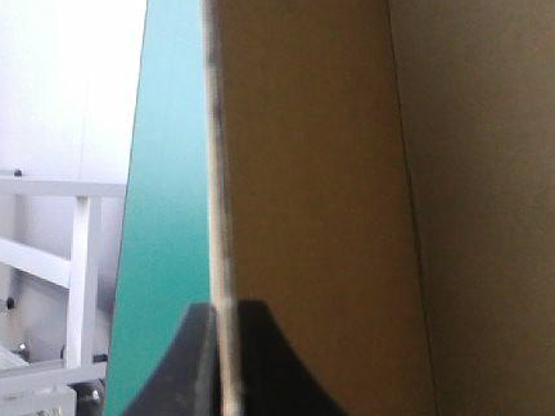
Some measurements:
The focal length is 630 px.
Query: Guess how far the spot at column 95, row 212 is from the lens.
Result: 1.937 meters.
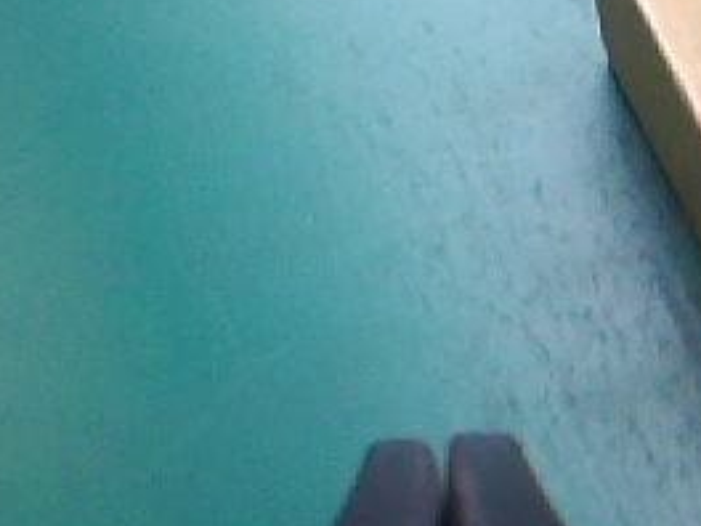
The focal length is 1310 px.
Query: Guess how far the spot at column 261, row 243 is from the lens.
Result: 0.441 meters.
